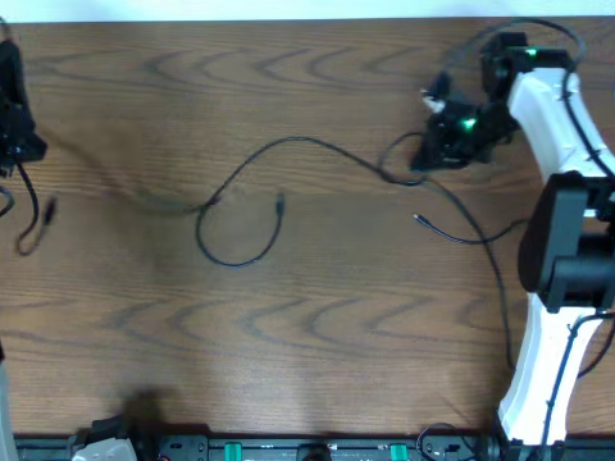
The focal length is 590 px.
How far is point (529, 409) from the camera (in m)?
0.64
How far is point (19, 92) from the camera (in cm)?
48.1
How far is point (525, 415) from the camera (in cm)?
64.9
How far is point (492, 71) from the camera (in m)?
0.70
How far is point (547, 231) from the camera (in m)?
0.54
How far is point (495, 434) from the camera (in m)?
0.71
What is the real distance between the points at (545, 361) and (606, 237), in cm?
14.3
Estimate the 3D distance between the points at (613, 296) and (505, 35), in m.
0.38
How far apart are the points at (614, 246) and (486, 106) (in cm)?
28.0
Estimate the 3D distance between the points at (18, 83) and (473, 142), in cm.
57.9
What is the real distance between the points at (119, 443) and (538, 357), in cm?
47.0
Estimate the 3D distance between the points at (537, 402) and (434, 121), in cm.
38.8
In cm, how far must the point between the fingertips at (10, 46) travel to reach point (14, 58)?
1.5
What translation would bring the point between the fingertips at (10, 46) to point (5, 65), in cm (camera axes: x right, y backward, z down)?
-0.3, 0.2, 1.7
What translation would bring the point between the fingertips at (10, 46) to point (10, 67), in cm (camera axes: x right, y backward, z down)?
0.3, 0.6, 1.9
